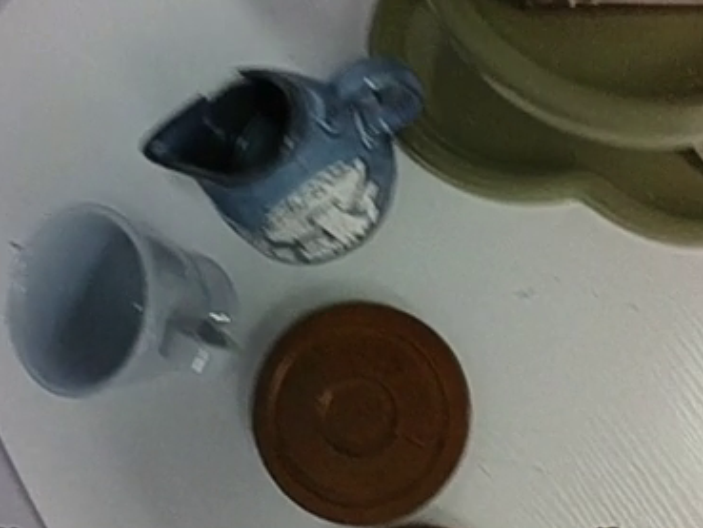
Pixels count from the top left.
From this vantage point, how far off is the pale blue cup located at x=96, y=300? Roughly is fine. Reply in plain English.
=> The estimated depth of the pale blue cup located at x=96, y=300 from the camera is 299 millimeters.
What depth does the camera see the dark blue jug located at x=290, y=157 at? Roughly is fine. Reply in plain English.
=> The camera is separated from the dark blue jug located at x=290, y=157 by 250 millimeters.
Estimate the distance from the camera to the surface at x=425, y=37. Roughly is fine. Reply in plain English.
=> Judging by eye, the surface at x=425, y=37 is 314 millimeters from the camera.
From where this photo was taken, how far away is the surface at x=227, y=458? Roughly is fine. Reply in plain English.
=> The distance from the camera to the surface at x=227, y=458 comes out to 326 millimeters.
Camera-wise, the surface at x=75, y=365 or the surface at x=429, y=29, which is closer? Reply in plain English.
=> Out of the surface at x=75, y=365 and the surface at x=429, y=29, closest to the camera is the surface at x=75, y=365.
